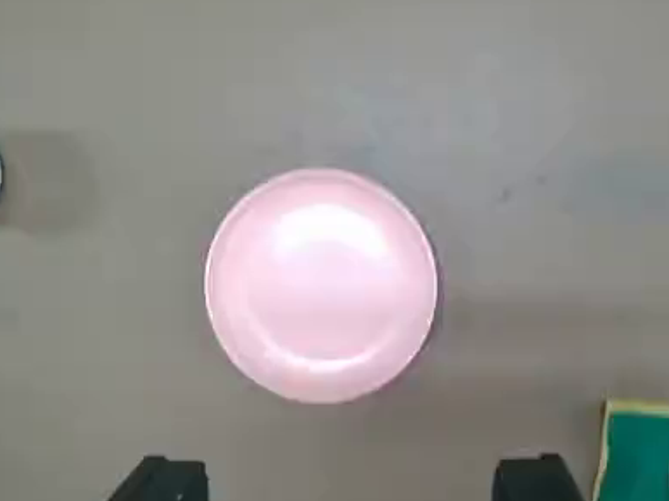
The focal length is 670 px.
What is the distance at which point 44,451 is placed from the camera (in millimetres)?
647

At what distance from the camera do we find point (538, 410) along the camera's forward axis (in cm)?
57.7

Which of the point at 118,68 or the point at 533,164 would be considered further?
the point at 118,68

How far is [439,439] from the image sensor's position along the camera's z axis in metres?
0.59

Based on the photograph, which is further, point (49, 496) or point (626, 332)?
point (49, 496)

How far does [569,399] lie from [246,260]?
31.1 cm

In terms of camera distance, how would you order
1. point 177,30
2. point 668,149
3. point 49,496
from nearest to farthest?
1. point 668,149
2. point 177,30
3. point 49,496

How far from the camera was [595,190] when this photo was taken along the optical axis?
558mm

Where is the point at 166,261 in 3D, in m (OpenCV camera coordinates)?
(-0.149, 0.010, 0.618)

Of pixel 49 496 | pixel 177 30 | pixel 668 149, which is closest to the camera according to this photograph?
pixel 668 149

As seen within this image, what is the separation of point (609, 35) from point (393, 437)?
398 mm

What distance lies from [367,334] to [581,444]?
0.706 feet

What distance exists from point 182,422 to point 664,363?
1.431 feet

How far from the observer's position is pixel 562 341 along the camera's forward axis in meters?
0.57

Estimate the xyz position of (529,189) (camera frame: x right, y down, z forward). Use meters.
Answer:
(0.169, -0.053, 0.566)

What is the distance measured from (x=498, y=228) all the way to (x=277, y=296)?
203 millimetres

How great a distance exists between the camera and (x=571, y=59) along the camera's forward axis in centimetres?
55.4

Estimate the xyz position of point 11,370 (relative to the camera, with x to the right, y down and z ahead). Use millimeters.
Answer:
(-298, 112, 647)

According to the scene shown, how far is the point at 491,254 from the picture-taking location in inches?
22.61

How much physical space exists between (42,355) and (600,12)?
584 mm

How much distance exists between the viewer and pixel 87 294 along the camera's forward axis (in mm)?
631

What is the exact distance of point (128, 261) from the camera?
0.62 meters
